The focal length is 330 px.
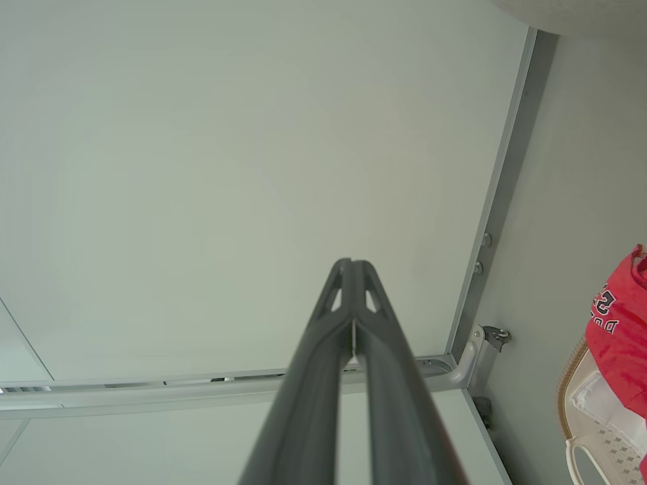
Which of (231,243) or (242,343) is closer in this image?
(231,243)

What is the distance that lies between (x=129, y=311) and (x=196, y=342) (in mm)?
188

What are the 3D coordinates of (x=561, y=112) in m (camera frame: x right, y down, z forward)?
(0.458, -0.250, 0.601)

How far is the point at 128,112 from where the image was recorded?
62.9cm

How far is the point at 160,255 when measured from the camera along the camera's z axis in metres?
0.780

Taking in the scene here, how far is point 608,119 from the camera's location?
50.1 centimetres

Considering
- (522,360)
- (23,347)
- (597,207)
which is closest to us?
(597,207)

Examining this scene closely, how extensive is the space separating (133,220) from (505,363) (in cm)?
95.2

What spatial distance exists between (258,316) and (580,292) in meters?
0.728

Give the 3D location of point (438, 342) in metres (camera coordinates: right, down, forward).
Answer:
(0.350, 0.305, 0.987)

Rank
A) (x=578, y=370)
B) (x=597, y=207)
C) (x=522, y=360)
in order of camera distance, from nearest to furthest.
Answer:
(x=578, y=370)
(x=597, y=207)
(x=522, y=360)

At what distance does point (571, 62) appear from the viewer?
571 millimetres

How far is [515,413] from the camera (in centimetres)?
78.1

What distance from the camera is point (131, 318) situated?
33.91 inches

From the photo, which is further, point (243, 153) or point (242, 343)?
point (242, 343)

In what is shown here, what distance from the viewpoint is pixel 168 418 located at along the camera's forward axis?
828 mm

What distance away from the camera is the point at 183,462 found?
2.439 ft

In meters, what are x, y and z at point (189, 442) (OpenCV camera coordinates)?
(-0.312, 0.469, 0.780)

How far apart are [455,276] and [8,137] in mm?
1023

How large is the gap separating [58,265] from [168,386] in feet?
1.319

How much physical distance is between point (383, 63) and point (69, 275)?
828mm

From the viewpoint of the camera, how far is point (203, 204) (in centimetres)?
72.7

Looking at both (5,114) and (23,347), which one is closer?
(5,114)
